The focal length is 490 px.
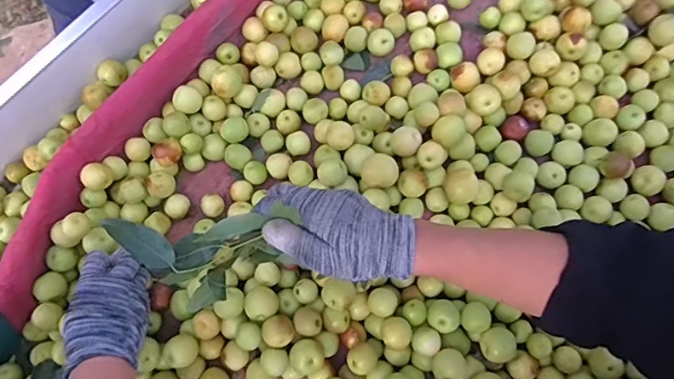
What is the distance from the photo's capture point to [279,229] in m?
0.372

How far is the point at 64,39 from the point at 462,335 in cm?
59.5

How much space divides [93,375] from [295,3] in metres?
0.505

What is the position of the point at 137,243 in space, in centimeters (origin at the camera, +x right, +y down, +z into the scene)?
(-14.9, 4.0, 35.6)

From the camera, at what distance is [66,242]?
53.3cm

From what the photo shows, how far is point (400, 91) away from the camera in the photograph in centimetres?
62.9

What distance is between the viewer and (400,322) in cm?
52.4

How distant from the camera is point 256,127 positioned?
61.9 cm

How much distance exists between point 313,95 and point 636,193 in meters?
0.405

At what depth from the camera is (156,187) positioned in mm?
568

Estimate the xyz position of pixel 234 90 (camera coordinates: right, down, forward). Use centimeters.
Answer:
(-12.9, -12.4, 60.8)

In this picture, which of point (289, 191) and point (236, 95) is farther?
point (236, 95)

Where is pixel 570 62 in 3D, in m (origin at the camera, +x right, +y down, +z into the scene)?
(0.289, -0.157, 0.616)

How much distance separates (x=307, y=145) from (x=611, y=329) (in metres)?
0.384

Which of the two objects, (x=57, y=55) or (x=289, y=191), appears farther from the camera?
(x=57, y=55)

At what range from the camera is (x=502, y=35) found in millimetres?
633

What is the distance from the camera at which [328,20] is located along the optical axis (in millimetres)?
656

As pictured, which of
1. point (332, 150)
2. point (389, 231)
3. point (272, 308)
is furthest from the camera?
point (332, 150)

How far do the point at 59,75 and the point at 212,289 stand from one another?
1.373ft

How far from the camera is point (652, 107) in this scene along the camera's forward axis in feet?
1.990

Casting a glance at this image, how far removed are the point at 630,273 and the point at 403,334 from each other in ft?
0.796

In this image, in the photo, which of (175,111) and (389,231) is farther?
(175,111)

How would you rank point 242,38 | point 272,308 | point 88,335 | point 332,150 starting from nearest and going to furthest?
point 88,335, point 272,308, point 332,150, point 242,38
